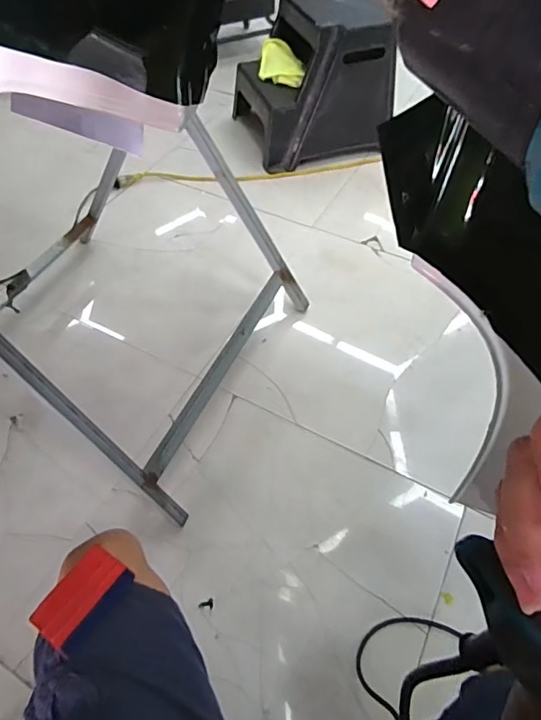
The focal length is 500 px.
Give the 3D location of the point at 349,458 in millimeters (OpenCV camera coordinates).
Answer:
(156, 194, 1013)

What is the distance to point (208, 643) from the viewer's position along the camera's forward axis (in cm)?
81.3

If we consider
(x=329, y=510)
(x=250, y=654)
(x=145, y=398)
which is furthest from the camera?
(x=145, y=398)

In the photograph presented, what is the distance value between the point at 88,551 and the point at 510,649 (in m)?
0.53

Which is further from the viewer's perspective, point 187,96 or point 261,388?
point 261,388

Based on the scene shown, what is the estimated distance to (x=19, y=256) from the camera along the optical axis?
4.486ft

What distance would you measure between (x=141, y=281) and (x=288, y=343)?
392 millimetres

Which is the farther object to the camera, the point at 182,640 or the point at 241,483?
the point at 241,483

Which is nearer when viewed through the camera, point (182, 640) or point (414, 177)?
point (414, 177)

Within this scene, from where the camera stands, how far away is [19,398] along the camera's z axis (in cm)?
106.1

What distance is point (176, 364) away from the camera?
110.7 centimetres

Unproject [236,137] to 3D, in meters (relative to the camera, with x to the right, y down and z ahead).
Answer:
(-0.131, -0.871, 1.909)

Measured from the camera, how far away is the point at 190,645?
59.8cm

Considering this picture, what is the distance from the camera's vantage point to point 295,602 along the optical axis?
86.1 centimetres

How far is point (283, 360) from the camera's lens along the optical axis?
3.736 ft

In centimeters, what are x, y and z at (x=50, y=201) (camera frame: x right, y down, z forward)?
(-62.8, -45.4, 139.3)

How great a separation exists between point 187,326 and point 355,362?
0.39m

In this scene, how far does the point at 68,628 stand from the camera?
54.4 cm

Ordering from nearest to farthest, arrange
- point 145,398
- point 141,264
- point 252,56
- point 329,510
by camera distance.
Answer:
point 329,510
point 145,398
point 141,264
point 252,56

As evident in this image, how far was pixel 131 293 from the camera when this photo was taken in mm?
1155

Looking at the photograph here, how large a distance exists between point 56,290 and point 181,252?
336 millimetres

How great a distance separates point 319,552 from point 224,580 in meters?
0.17

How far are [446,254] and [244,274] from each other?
1.13 metres
